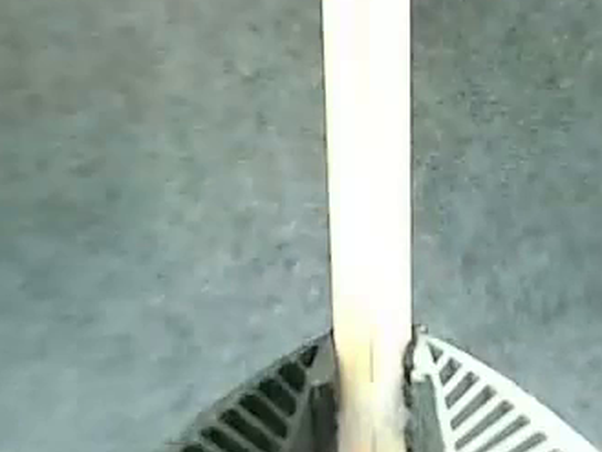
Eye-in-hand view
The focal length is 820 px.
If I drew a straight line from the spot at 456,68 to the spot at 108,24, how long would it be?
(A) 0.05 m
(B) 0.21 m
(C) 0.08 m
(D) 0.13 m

D

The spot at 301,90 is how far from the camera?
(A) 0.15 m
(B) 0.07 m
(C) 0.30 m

C

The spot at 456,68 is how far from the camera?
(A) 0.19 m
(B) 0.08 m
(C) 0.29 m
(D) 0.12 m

C

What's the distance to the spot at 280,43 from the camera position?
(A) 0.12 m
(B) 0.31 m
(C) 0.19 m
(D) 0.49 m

B

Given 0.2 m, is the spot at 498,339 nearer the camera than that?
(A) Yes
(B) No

B

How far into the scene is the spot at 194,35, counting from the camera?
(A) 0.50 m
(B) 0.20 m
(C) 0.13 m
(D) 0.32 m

D

